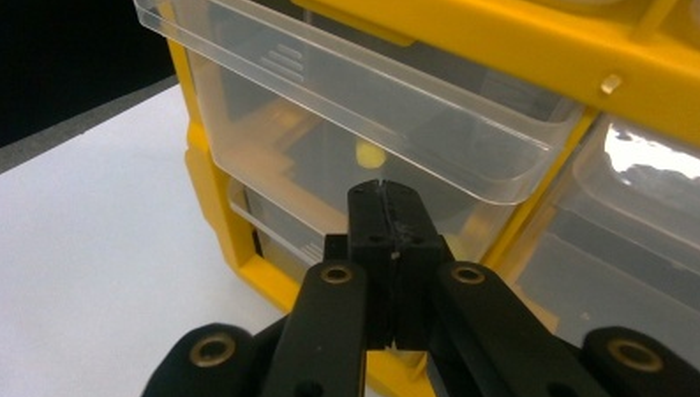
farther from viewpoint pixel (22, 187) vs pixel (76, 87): Pixel (76, 87)
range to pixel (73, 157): 32.7cm
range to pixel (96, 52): 100.3cm
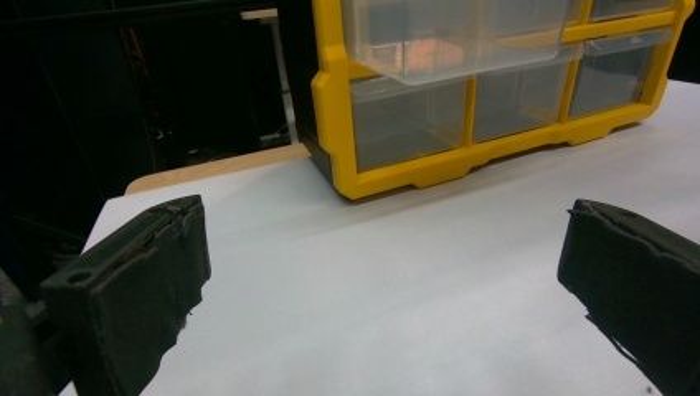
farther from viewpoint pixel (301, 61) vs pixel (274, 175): Pixel (274, 175)
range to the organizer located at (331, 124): 27.5cm
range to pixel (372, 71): 27.1cm
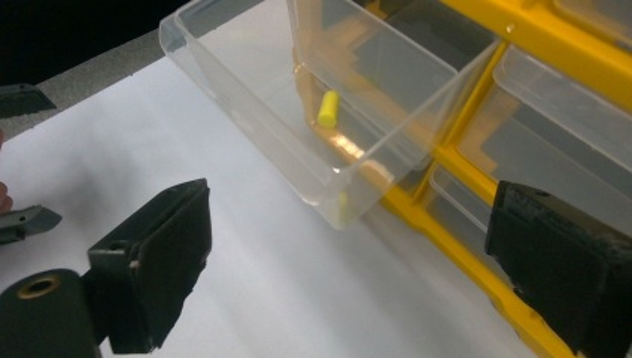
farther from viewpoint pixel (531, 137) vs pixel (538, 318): Pixel (538, 318)
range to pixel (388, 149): 12.6cm
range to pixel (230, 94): 13.2cm
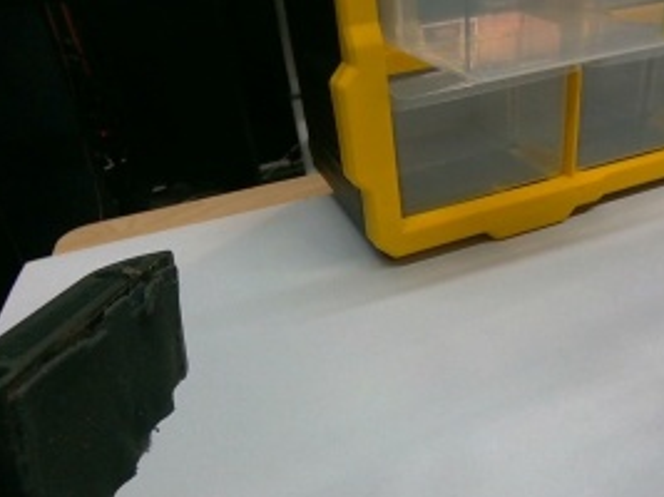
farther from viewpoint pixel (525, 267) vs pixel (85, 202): Pixel (85, 202)
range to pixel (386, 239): 30.3cm
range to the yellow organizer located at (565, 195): 32.2cm
